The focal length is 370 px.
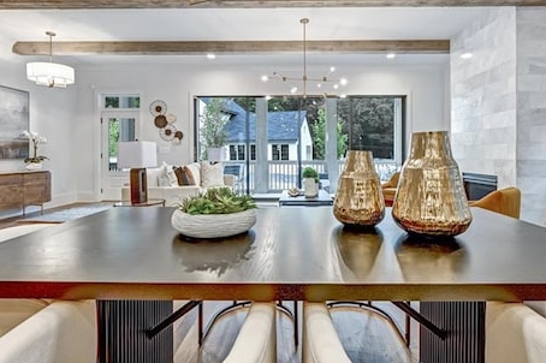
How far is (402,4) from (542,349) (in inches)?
156

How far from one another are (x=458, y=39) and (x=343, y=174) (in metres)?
5.05

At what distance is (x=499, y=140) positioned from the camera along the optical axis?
4214 millimetres

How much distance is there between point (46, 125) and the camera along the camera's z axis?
716 centimetres

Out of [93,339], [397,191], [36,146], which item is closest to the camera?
[93,339]

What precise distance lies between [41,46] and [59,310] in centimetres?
670

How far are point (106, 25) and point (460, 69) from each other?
5.24 meters

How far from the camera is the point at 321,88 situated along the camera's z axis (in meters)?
7.31

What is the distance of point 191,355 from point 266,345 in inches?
58.7

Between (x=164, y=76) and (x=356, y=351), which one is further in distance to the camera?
(x=164, y=76)

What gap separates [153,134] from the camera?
776 cm

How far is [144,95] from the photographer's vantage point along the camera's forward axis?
25.3 ft

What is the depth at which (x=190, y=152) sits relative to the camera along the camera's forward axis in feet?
25.2

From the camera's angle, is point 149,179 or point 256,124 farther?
point 256,124

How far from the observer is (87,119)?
26.0 ft

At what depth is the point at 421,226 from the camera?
4.02 feet

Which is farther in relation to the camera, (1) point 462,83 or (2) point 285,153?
(2) point 285,153

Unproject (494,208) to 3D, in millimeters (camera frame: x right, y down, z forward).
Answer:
(1599, 192, 2574)

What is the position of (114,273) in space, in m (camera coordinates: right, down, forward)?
(-0.39, 0.23, 0.96)

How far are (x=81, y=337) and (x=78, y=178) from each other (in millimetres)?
7894

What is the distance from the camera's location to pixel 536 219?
12.9 feet

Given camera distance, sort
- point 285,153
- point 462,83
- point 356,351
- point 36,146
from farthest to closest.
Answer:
1. point 285,153
2. point 36,146
3. point 462,83
4. point 356,351

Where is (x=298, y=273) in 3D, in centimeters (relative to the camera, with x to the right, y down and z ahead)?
(7, 23, 93)
